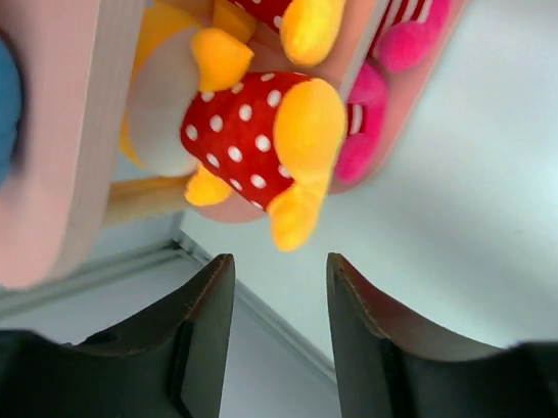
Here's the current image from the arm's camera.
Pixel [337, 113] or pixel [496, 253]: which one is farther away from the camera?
The farther one is pixel [496, 253].
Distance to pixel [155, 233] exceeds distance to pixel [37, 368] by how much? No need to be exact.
62 centimetres.
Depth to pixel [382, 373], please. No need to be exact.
The depth is 6 centimetres.
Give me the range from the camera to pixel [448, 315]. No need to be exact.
43 centimetres or so.
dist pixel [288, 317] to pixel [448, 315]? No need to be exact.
I get 21 centimetres.
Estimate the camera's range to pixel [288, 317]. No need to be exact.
I'd say 56 centimetres.
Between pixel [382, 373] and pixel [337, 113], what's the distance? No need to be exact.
Roughly 17 centimetres in a straight line.
